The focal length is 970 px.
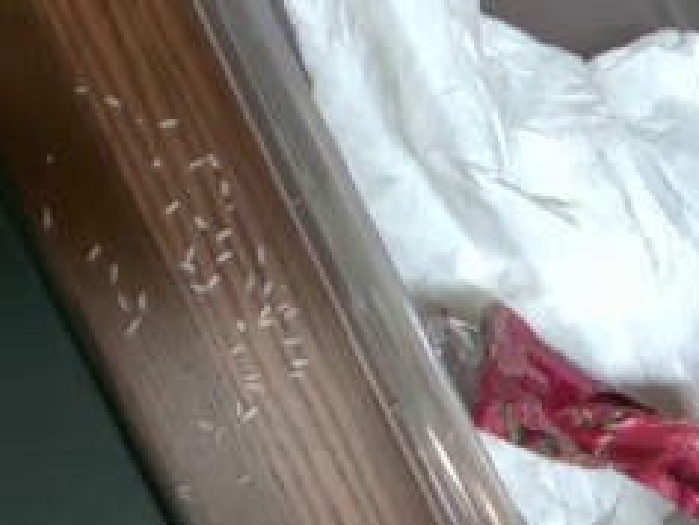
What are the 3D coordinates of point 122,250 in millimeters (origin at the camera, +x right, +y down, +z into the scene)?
(-82, -5, 347)

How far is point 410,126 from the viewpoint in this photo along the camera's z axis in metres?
0.336

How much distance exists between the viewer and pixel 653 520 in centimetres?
37.9

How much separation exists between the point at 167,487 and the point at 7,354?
0.245 ft

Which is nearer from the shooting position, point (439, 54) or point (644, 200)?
point (439, 54)

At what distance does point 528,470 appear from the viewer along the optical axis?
0.363 meters

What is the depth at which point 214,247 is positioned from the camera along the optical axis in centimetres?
35.4

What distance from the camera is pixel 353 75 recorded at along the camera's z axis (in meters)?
0.340

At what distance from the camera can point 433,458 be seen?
370 mm

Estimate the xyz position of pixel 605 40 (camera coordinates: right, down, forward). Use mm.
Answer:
(101, -88, 378)

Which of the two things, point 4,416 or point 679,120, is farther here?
point 679,120

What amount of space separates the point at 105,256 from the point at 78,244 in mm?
10

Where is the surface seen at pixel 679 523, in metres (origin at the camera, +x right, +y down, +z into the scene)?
(0.127, 0.100, 0.386)

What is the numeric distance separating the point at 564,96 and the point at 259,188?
11.7 centimetres

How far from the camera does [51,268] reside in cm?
34.1

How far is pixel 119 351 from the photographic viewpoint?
348mm

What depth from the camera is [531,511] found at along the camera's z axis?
1.197 ft

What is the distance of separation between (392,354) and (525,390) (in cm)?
5.1

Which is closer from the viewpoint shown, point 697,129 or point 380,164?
point 380,164

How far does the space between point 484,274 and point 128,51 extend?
0.153m

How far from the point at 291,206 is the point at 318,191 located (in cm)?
1.6
